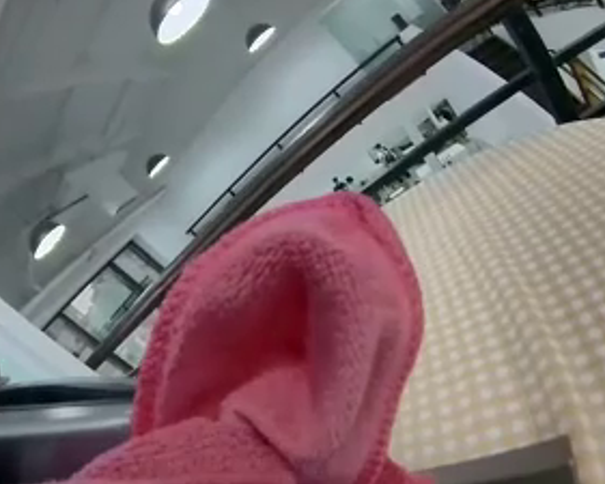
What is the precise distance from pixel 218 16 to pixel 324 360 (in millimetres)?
6432

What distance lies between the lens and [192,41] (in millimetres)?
5093

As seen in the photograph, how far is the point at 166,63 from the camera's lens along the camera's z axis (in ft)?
16.48

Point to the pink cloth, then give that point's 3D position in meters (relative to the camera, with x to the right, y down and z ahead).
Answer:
(276, 356), at (-0.006, 0.029, 0.080)

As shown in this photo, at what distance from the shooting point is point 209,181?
7.25 m

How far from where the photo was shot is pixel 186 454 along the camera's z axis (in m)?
0.06

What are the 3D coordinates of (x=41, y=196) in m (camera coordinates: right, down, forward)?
(-3.997, -0.907, 4.227)

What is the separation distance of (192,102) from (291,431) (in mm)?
7193

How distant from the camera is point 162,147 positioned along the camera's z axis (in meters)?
6.46

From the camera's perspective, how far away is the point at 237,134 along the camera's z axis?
6.87m

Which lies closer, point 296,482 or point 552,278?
point 296,482

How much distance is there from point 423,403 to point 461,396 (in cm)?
4.1

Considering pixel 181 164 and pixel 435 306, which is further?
pixel 181 164

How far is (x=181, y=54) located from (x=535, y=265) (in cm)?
619.8

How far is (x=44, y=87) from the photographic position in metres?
3.22

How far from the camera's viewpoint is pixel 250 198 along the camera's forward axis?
0.99 meters

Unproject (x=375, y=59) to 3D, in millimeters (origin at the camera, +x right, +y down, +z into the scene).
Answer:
(1513, -3717, 6466)

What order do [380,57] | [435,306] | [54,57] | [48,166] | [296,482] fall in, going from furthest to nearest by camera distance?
[380,57], [48,166], [54,57], [435,306], [296,482]
